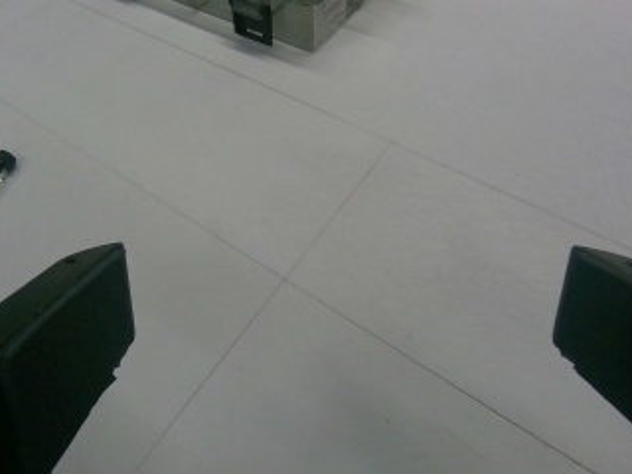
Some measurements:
The point at (26, 273) is it farther from camera than the point at (141, 395)?
yes

does the point at (376, 316) exceed 30 cm in distance from the camera
no

How far does the camera sit from the point at (563, 384)?
around 16.2 cm

